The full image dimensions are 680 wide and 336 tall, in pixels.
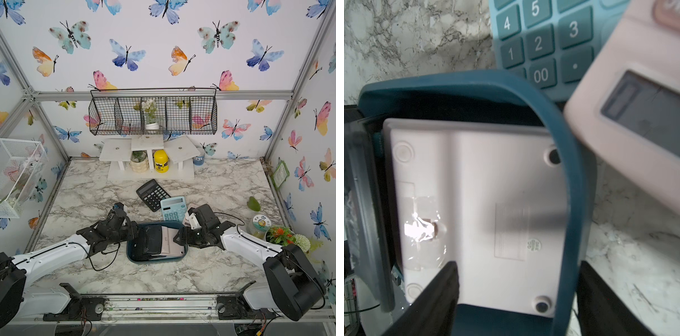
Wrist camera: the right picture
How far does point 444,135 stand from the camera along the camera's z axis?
9.9 centimetres

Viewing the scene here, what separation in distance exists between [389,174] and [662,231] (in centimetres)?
15.8

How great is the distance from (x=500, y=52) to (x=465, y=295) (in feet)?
0.49

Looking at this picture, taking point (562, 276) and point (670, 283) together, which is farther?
point (670, 283)

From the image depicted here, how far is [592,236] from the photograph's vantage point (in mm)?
129

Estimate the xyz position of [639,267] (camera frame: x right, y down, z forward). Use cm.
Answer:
(7.7, 5.6, 11.4)

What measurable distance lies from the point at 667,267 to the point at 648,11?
116mm

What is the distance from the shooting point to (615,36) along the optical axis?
6.5 centimetres

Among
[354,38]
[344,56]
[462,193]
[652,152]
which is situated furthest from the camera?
[344,56]

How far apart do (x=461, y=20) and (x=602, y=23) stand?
0.14m

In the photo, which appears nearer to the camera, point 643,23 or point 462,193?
point 643,23

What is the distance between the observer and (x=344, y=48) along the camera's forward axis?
40.2 cm

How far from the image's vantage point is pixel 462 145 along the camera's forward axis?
3.86 inches

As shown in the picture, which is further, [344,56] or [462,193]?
[344,56]

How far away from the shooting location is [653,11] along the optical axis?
61 millimetres

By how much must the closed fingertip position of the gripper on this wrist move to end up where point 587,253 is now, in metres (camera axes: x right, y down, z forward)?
(0.053, 0.006, 0.037)

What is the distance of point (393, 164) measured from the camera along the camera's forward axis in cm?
10.8

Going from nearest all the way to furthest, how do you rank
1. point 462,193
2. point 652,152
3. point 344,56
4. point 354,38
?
point 652,152
point 462,193
point 354,38
point 344,56

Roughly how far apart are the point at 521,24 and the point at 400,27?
0.705 ft

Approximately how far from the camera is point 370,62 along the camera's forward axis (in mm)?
322

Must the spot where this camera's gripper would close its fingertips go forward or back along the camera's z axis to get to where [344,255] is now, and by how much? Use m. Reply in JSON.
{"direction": "forward", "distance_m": 0.253}

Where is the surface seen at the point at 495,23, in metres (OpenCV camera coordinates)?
(-0.011, -0.095, 0.132)

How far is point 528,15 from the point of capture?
4.50 inches

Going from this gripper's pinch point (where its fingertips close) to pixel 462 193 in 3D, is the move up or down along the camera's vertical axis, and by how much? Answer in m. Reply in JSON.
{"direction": "up", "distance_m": 0.037}

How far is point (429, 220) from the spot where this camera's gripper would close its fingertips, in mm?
54

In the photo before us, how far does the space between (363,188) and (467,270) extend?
0.241 ft

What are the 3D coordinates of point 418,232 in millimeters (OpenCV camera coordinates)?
(-54, 35, 109)
